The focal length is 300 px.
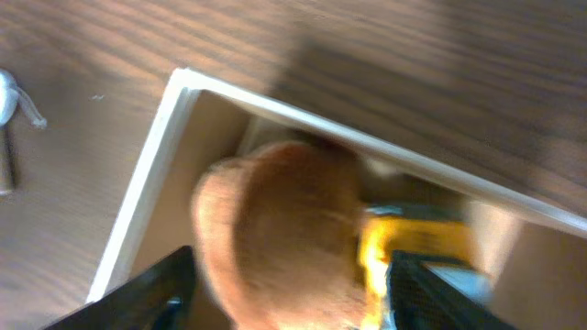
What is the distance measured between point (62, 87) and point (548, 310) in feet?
1.104

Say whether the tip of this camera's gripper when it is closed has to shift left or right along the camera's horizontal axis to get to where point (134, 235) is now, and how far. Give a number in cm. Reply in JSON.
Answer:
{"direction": "left", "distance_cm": 5.8}

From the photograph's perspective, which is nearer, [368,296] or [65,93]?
[368,296]

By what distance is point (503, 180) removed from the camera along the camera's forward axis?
0.186 metres

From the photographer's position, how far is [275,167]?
0.135m

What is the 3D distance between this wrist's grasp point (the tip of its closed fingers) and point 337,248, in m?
0.037

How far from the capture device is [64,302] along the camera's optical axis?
0.233 metres

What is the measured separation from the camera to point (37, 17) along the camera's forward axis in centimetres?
23.2

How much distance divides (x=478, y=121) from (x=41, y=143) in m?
0.320

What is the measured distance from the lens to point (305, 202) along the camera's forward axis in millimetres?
127

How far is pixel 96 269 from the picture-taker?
0.749ft

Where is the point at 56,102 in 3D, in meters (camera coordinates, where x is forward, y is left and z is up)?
(0.231, 0.184, 0.048)

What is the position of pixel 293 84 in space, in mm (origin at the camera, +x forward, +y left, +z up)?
(204, -2, 54)

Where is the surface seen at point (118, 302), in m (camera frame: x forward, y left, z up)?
(0.059, 0.035, -0.028)

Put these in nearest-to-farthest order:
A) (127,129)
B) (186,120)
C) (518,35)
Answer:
(186,120) < (518,35) < (127,129)

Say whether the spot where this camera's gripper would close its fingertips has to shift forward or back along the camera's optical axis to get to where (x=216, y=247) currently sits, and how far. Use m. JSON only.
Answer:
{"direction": "forward", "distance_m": 0.032}

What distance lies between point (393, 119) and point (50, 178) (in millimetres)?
263

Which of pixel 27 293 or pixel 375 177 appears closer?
pixel 375 177

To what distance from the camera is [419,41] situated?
0.630 ft

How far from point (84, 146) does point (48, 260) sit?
0.097 meters

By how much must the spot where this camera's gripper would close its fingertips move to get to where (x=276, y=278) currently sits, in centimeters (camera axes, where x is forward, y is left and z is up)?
(2.4, 0.5, -1.1)

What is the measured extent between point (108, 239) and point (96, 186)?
4.2 centimetres

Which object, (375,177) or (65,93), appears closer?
(375,177)

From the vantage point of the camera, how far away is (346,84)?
0.653 feet

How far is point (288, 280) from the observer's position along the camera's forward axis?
11.9 centimetres

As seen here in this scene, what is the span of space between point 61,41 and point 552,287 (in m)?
0.351

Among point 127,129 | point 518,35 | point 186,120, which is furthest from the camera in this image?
point 127,129
